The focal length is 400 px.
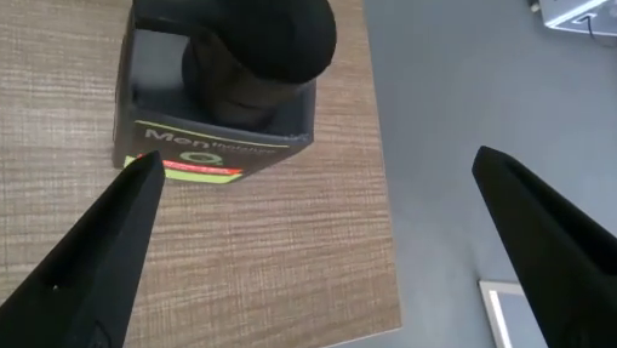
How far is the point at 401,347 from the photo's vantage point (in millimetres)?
1128

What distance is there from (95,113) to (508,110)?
1.544 metres

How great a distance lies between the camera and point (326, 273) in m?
0.233

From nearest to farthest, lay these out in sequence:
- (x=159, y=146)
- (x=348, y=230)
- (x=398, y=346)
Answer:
(x=159, y=146), (x=348, y=230), (x=398, y=346)

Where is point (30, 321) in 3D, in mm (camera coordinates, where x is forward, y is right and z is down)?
(64, -47, 25)

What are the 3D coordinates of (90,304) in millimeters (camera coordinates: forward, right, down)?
(71, -41, 24)

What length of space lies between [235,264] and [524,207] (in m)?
0.150

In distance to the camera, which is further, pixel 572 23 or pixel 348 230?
pixel 572 23

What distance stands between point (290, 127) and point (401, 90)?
45.89 inches

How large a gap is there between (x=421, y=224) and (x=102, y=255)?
47.29 inches

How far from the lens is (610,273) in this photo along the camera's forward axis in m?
0.082

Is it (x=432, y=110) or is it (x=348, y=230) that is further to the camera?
(x=432, y=110)

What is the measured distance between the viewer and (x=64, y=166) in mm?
181

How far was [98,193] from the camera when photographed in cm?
18.6

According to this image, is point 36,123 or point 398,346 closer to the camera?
point 36,123

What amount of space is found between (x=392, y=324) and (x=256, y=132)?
177 mm

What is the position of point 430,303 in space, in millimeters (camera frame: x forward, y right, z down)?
(1199, 367, 391)

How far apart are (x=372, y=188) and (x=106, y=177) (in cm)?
15.8

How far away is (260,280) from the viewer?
21.4 cm

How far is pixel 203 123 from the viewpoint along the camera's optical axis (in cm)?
11.7

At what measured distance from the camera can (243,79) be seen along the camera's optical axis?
98mm

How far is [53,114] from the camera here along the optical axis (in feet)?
0.602

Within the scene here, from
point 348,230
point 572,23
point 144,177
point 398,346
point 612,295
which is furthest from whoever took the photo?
point 572,23
